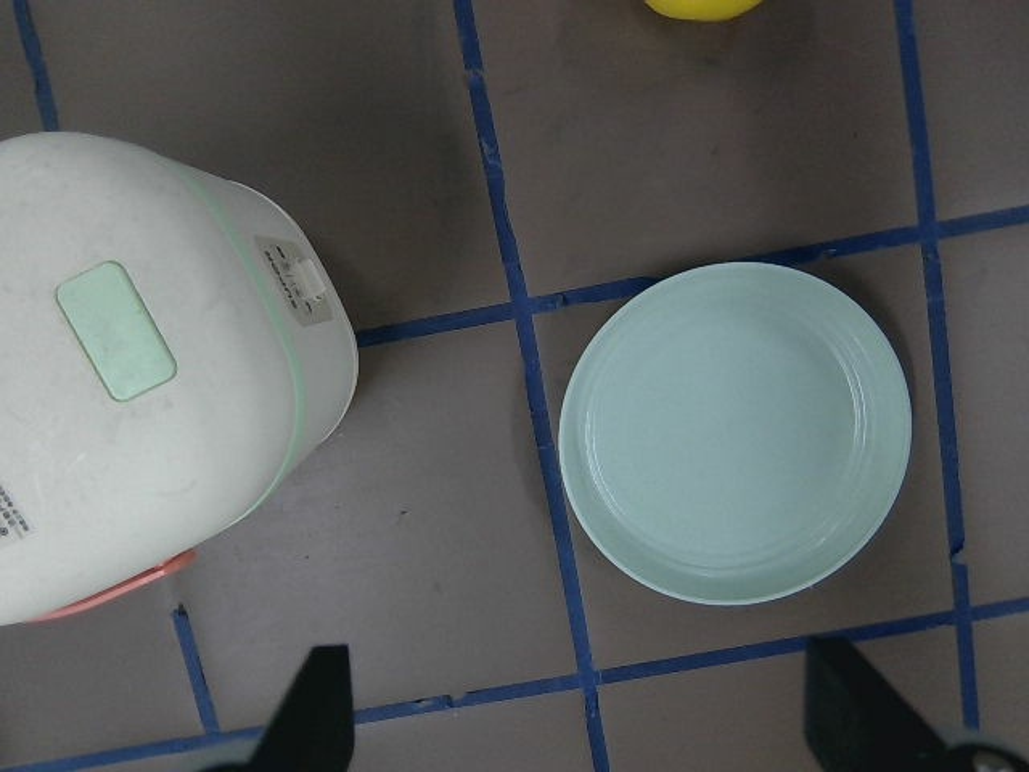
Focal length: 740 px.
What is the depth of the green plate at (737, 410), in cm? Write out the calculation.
Real size ≈ 20.5 cm
Edges: (560, 434), (909, 434)
Size in pixels = 909 - 560 = 349 px
Distance = focal length · real size / size in pixels = 740 · 20.5 / 349 = 43.5 cm
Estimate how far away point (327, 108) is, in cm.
42.2
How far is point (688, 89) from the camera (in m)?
0.42
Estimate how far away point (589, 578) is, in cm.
46.6
